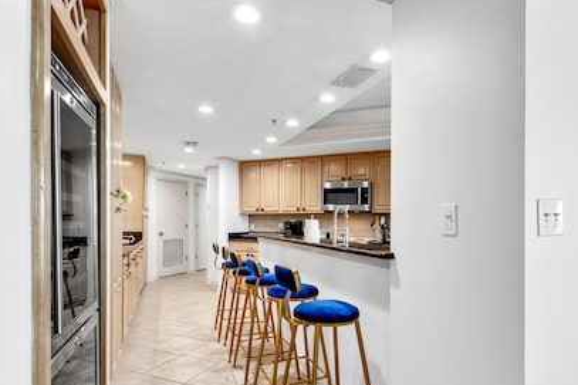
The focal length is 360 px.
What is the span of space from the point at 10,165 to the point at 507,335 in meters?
1.31

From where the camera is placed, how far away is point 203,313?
482cm

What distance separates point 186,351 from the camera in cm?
334

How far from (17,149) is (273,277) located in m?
2.45

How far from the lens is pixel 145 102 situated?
372cm

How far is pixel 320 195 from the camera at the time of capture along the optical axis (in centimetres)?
599

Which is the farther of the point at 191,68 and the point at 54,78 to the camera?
the point at 191,68

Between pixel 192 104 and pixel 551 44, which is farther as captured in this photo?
pixel 192 104

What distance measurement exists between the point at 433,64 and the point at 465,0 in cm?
23

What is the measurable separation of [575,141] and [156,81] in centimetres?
294

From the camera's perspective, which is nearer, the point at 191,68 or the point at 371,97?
the point at 191,68

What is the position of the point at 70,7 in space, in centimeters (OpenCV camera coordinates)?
(-75, -63, 139)

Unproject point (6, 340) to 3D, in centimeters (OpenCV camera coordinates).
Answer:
(-50, 26, 64)

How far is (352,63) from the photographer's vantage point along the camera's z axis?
2.71 m

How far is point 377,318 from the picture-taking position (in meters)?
1.85

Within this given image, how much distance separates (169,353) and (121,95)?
237 cm

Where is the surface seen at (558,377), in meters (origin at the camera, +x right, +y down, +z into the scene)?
(0.85, 0.58, 1.01)

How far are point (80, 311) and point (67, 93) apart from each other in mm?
732

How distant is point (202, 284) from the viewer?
23.3ft

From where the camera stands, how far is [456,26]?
1.35 metres

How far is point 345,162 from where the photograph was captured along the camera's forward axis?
5817 mm

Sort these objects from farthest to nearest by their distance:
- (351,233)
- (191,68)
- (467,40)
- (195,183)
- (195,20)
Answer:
(195,183) > (351,233) > (191,68) > (195,20) > (467,40)

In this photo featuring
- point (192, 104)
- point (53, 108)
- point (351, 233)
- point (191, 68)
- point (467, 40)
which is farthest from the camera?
point (351, 233)
